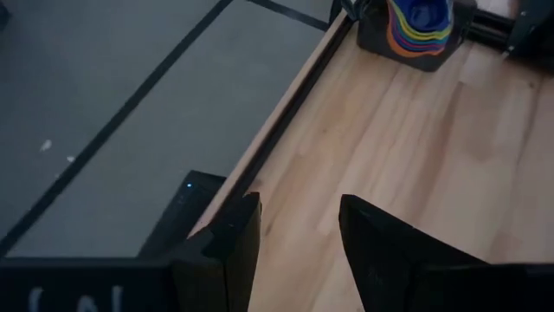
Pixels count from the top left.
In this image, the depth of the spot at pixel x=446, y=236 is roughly 44.5 cm.
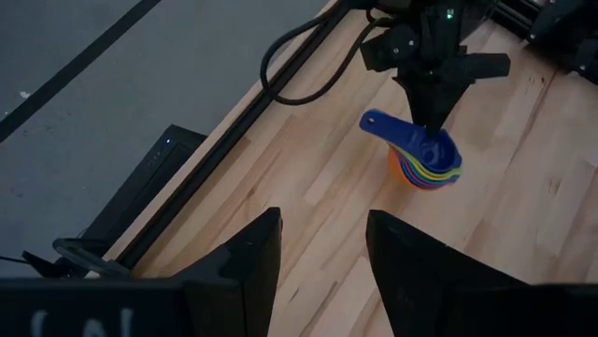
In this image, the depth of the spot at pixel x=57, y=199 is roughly 117.1 cm.
